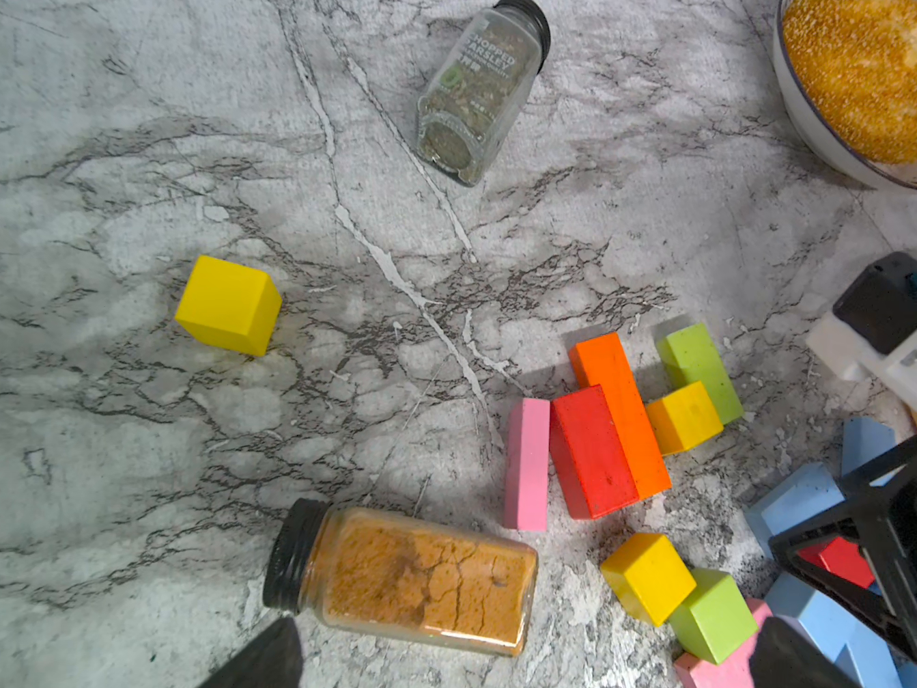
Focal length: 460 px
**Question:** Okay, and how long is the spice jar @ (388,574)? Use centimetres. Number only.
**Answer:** 10.3

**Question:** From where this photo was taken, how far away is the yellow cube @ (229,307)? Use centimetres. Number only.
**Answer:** 19.8

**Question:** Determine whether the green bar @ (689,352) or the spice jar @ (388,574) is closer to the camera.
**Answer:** spice jar

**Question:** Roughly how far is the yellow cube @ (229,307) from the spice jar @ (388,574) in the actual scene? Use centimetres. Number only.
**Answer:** 12.6

